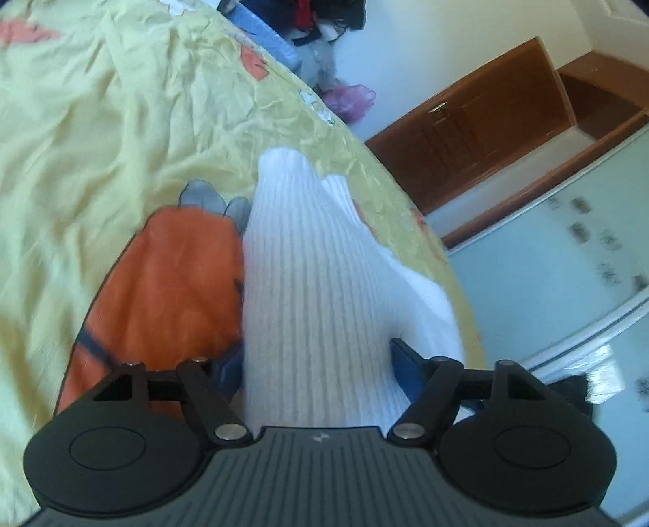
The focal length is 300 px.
Operator: What's the z-distance of pixel [414, 221] from the camera (inches)? No need to be exact.
Robot: That's 28 inches.
Operator: Camera distance of pixel [476, 193] (inches)? No need to be exact.
Robot: Somewhere near 92 inches.
Operator: Estimate the extra distance from the camera to pixel [437, 81] compared with pixel [154, 88]. In inches, please. No need to be exact.
Robot: My estimate is 64 inches.
Operator: Does pixel [272, 67] or pixel [175, 90] sit farther from the camera?
Robot: Probably pixel [272, 67].
Operator: Calculate the distance from pixel [175, 90] to pixel [272, 67]. In inches, please. No need to be exact.
Robot: Around 13 inches, point to point.
Operator: Depth reading at pixel [338, 164] (inches)? No need to be exact.
Robot: The camera is 17 inches from pixel [338, 164].
